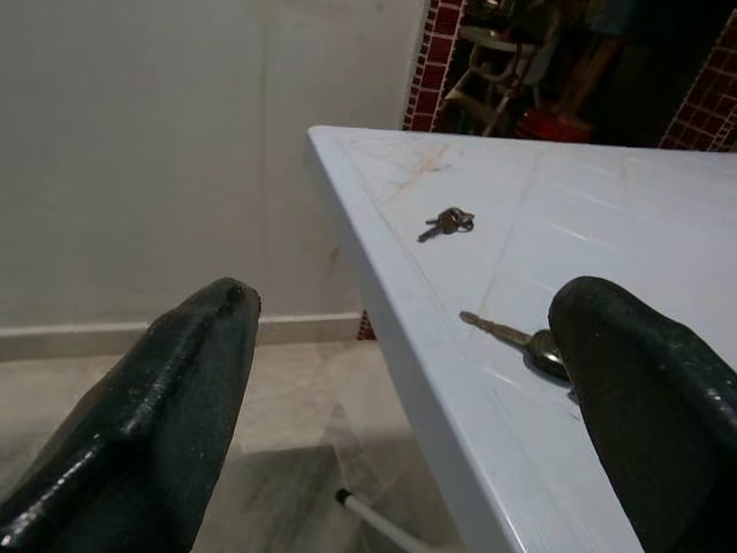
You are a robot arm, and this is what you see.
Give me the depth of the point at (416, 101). 94.4 cm
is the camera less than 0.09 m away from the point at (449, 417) nope
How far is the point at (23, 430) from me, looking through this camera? 91.9 cm
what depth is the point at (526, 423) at 23.5 cm
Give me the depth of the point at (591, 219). 46.4 cm
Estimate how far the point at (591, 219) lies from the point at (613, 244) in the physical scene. 4.7 cm
